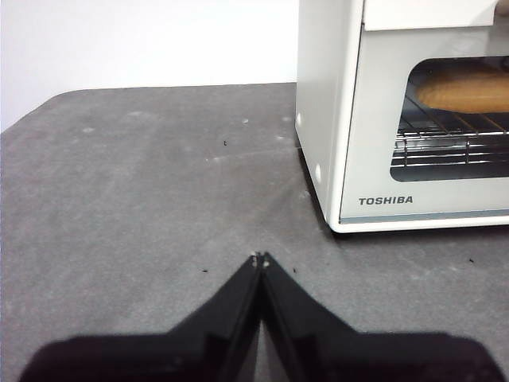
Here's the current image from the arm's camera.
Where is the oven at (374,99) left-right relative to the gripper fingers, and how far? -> 2.8in right
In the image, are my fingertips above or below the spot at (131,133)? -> below
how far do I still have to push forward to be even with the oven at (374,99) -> around 5.2in
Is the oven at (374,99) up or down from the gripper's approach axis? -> up
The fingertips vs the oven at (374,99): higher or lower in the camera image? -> lower
